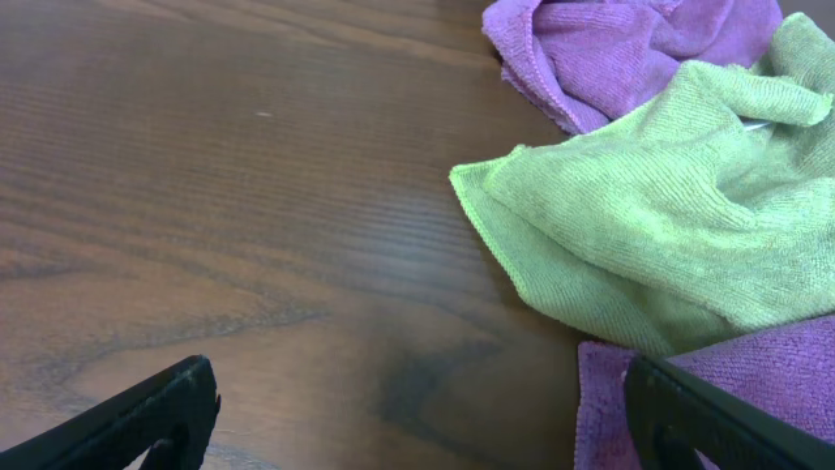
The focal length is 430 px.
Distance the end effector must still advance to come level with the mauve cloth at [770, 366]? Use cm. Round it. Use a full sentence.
For the fingertips to be even with the mauve cloth at [770, 366], the arm must advance 5 centimetres.
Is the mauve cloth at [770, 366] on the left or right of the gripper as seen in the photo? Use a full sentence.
To reach the mauve cloth at [770, 366], the hand has to go right.
